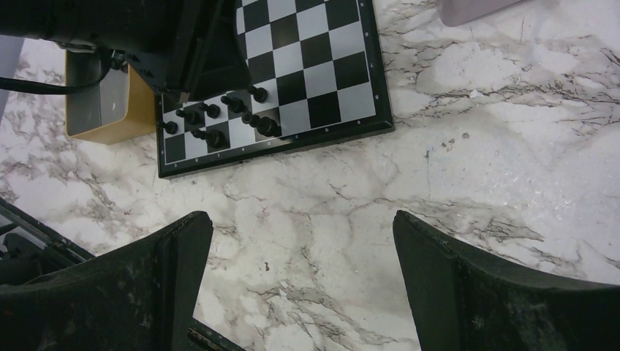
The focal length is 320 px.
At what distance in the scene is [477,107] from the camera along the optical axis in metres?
0.273

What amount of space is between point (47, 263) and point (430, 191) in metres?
0.538

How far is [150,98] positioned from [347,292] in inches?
12.88

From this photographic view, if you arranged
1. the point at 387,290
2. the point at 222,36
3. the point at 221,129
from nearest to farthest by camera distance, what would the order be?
the point at 222,36
the point at 387,290
the point at 221,129

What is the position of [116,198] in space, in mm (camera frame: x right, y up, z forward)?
(-267, -29, 430)

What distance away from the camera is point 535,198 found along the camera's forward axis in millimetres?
251

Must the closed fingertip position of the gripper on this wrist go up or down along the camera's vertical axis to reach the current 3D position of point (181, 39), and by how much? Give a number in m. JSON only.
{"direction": "up", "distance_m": 0.102}

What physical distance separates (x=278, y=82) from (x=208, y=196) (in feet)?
0.507

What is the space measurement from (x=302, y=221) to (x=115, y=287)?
0.251m

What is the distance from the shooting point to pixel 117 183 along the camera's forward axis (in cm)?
43.2

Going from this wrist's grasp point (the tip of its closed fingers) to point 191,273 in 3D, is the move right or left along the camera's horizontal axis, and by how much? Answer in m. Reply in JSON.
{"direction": "left", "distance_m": 0.042}

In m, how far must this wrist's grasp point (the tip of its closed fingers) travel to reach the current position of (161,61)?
0.138

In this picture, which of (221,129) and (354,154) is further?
(221,129)

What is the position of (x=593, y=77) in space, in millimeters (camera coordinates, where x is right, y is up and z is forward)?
(219, 78, 244)

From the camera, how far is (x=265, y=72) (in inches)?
13.32

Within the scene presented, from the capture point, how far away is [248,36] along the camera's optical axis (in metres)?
0.350

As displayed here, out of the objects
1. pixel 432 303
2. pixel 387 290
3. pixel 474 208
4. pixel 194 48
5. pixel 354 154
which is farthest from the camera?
pixel 354 154

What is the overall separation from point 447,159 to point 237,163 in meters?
0.220

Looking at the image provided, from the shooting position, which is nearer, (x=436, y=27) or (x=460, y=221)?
(x=460, y=221)

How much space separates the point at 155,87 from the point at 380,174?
7.88 inches

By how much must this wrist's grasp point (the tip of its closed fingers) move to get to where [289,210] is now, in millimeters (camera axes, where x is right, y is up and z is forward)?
(-18, -15, 182)

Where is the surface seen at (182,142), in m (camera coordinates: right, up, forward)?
(-0.152, 0.041, 0.373)

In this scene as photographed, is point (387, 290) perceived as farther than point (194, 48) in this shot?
Yes

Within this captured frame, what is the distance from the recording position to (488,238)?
10.27 inches

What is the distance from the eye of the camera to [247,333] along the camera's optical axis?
0.337 m

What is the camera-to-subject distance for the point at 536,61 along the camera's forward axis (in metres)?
0.260

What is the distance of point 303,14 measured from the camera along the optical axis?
0.327 meters
